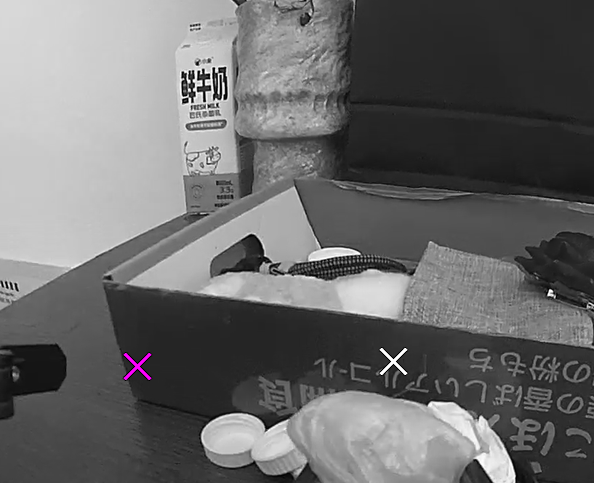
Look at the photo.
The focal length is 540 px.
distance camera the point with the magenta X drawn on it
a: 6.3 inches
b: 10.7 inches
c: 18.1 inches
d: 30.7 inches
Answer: b
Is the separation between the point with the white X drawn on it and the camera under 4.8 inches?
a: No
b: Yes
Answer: a
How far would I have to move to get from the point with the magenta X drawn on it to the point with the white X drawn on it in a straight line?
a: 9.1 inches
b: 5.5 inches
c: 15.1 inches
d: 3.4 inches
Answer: b
